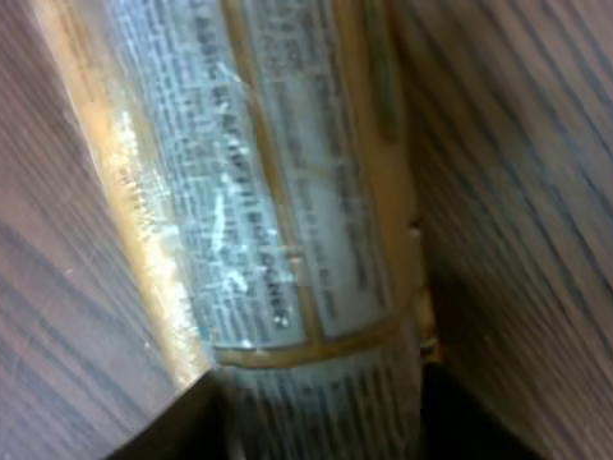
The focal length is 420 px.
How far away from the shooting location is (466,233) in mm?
95

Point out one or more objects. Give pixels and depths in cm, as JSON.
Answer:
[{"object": "packet", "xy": [275, 219], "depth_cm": 6.5}]

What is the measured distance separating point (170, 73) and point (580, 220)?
87 mm

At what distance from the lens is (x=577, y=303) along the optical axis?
0.09 m

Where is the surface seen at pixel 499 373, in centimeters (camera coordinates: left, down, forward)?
(-4.8, 3.6, 10.0)

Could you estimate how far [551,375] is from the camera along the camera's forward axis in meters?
0.10

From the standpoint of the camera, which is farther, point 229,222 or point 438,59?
point 438,59

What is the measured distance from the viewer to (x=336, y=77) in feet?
0.21

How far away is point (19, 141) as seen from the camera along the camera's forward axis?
124mm

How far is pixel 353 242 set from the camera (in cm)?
6.7

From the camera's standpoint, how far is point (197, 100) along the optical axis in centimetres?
6.4

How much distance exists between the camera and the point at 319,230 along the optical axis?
6.5 cm

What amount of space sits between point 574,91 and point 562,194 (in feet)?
0.07

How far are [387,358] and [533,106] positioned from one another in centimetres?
6.1

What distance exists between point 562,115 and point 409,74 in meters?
0.03

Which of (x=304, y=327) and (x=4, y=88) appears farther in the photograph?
(x=4, y=88)

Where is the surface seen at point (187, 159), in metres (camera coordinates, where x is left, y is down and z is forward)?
(0.019, -0.011, 0.067)

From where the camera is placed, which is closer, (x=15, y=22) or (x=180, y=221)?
(x=180, y=221)
